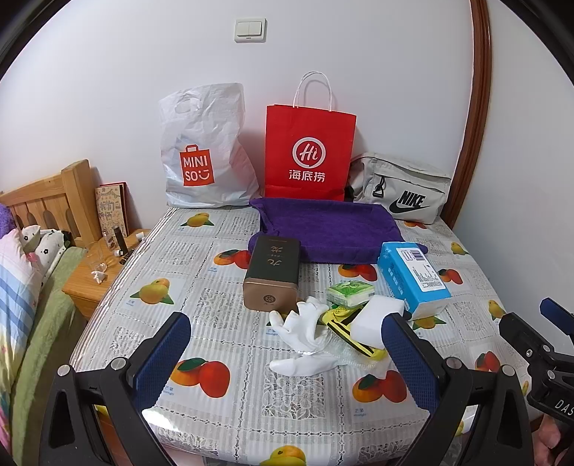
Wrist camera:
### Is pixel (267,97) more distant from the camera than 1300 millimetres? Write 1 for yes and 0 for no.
0

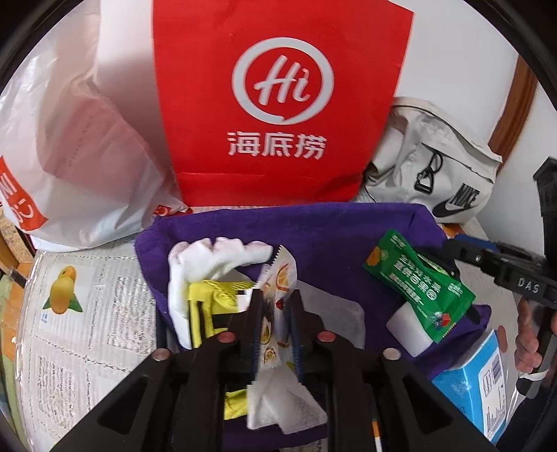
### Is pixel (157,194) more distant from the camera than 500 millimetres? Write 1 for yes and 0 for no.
0

